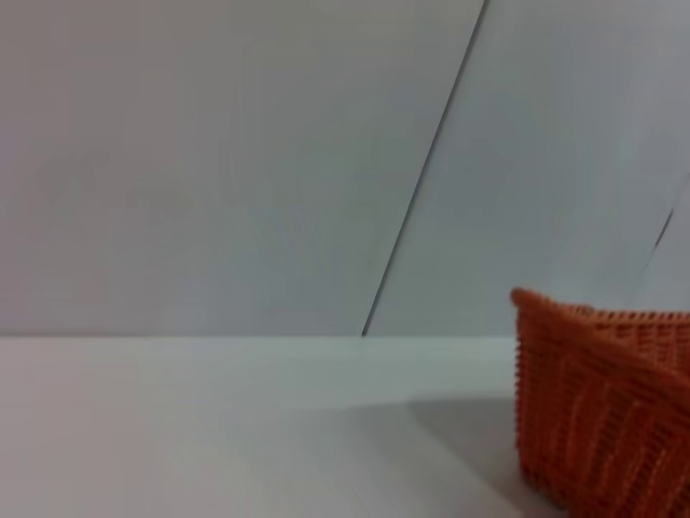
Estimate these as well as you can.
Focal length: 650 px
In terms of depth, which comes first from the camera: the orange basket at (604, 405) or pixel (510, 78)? The orange basket at (604, 405).
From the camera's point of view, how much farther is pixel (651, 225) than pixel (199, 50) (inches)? 12.9 inches.
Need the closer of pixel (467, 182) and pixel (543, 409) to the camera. Pixel (543, 409).
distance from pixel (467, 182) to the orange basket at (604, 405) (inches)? 9.1 inches.
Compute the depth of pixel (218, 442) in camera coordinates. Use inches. 12.3 inches.
